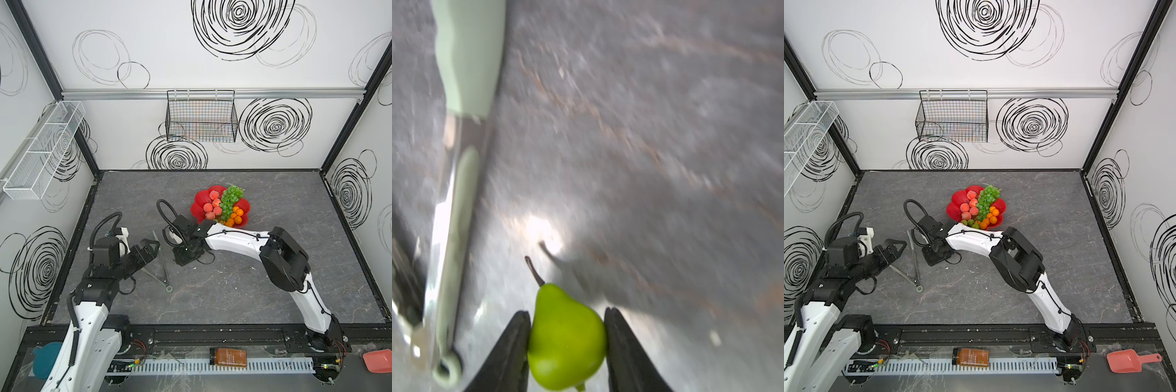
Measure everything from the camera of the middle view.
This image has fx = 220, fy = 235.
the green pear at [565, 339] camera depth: 8 cm
